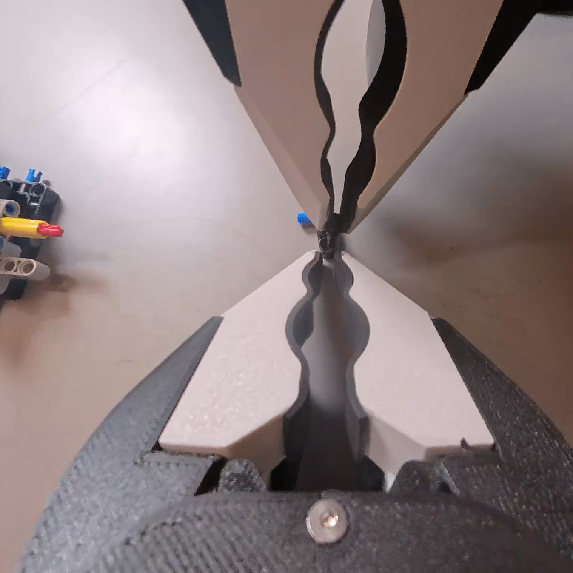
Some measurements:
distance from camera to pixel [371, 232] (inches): 6.1
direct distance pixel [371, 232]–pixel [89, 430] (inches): 5.7
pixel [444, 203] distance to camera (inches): 6.1
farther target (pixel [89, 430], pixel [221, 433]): pixel [89, 430]
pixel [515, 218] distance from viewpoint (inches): 5.8
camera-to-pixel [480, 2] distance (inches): 2.7
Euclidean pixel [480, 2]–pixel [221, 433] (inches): 4.1
